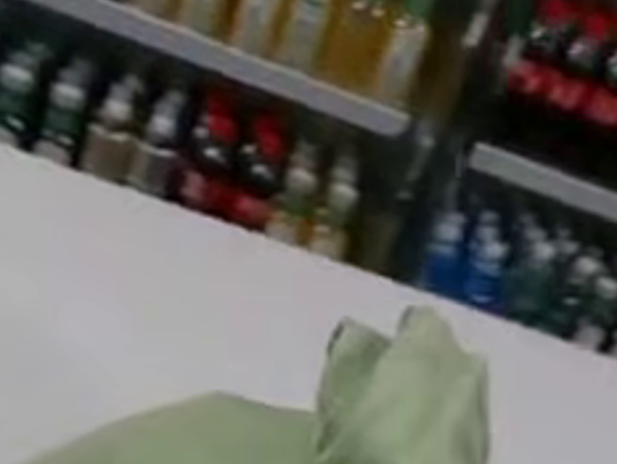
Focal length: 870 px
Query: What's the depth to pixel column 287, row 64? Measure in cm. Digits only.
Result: 130.1
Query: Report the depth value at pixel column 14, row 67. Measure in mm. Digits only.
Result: 1333
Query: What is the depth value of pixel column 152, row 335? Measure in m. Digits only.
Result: 0.489
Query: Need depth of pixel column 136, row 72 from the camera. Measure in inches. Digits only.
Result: 58.5
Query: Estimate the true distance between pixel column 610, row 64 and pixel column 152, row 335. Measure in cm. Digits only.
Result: 104.7
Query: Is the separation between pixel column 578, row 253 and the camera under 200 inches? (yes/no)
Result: yes
